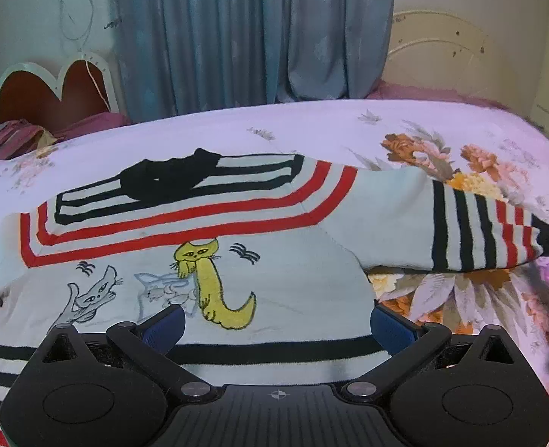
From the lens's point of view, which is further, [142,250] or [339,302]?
[142,250]

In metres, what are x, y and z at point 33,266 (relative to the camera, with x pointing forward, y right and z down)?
(0.249, -0.293, 0.050)

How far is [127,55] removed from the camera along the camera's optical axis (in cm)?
117.6

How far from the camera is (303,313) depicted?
210 millimetres

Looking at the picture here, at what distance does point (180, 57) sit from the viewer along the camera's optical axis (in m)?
1.232

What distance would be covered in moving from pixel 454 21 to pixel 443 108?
1273 millimetres

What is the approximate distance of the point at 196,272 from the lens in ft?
0.804

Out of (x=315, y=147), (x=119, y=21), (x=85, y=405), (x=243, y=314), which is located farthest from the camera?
(x=119, y=21)

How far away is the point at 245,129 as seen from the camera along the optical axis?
465 millimetres

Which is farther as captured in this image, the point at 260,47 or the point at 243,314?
the point at 260,47

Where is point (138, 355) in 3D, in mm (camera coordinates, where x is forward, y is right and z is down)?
(71, -41, 39)

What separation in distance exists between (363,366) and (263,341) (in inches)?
2.93

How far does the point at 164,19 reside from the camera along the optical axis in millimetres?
1088

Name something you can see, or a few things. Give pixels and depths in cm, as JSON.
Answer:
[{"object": "red scalloped headboard", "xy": [51, 94], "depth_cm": 118.7}, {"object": "small white sweater", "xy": [286, 276], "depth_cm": 23.8}, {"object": "cream headboard", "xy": [441, 52], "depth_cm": 126.1}]

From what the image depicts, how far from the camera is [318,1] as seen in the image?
1074 mm

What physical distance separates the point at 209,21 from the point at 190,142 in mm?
1138

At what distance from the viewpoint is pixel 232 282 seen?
0.771 ft

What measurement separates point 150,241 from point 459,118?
0.682 meters
